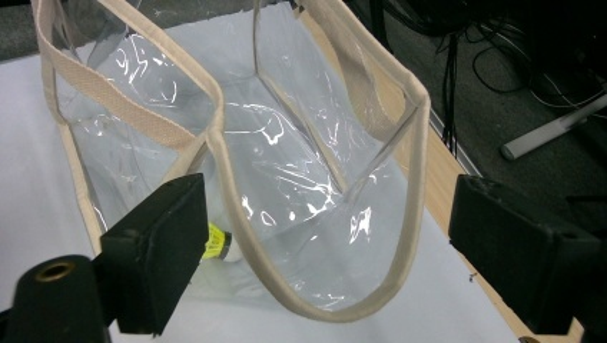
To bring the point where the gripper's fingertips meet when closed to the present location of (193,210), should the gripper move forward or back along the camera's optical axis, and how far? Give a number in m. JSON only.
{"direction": "back", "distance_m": 0.028}

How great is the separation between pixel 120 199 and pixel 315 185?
197 millimetres

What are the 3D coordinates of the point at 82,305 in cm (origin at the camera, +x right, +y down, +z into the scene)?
(-3.6, 2.2, 5.0)

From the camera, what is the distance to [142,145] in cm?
32.8

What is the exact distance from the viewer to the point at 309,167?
352 mm

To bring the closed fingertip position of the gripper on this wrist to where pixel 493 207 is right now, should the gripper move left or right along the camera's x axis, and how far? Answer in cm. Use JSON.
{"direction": "right", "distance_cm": 3.8}

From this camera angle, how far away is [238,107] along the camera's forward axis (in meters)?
0.366

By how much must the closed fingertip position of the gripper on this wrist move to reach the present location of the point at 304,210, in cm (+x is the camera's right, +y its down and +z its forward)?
(-0.8, 3.6, 21.9)

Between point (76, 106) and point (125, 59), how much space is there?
74 mm

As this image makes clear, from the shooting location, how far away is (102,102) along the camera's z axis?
19.5 cm

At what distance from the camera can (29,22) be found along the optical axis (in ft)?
3.702

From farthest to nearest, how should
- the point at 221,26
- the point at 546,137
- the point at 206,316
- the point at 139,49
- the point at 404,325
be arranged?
the point at 546,137, the point at 221,26, the point at 139,49, the point at 404,325, the point at 206,316

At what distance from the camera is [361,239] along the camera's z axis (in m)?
0.329

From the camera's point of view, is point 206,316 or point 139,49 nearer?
point 206,316

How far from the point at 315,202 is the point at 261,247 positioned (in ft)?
0.729

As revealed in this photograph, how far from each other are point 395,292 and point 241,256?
20.6 cm

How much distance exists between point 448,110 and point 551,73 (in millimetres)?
621

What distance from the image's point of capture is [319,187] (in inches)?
13.58

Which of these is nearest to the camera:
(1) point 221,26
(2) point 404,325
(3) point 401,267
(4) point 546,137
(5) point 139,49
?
(3) point 401,267

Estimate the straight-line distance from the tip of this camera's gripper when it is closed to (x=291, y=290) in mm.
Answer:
39

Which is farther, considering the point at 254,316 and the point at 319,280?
the point at 319,280

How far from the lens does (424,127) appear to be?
143 millimetres

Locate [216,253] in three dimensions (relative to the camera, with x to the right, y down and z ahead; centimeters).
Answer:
(-7.9, 7.6, 28.5)

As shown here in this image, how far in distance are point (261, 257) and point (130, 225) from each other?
0.057 m

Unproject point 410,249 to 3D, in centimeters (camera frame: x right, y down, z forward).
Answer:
(4.4, 3.2, 12.7)

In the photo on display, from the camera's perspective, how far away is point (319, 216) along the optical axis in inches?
13.07

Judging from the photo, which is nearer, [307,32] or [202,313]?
[202,313]
